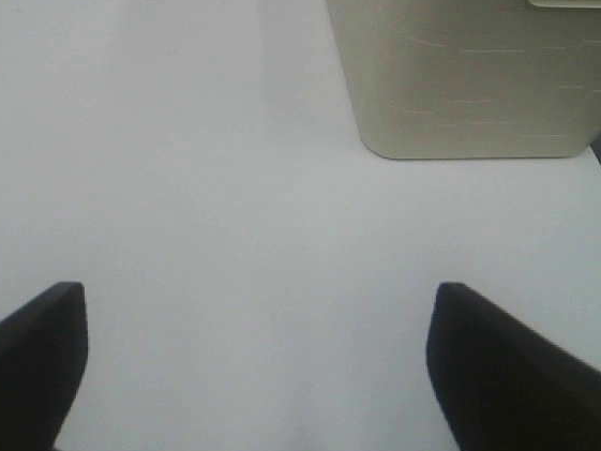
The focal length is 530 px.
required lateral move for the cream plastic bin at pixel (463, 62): right
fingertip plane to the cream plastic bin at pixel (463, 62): 29.8 cm
